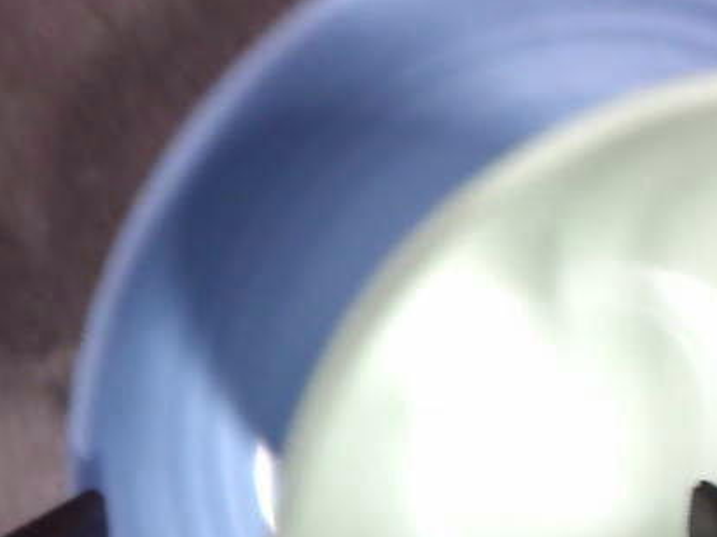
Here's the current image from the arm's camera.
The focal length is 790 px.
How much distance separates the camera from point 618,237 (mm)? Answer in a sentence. Point 618,237 lies at roughly 146 mm from the camera.
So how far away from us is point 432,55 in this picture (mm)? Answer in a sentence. Looking through the camera, point 432,55 is about 146 mm away.
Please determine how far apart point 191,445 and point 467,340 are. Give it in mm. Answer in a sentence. As the crow flies, point 191,445 to point 467,340 is 55 mm.
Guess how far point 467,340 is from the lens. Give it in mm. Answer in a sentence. In this image, the depth of point 467,340 is roughly 150 mm.
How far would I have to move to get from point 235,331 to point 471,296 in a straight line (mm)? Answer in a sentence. The distance from point 235,331 to point 471,296 is 44 mm.
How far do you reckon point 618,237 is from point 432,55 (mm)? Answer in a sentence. As the crow flies, point 618,237 to point 432,55 is 48 mm.
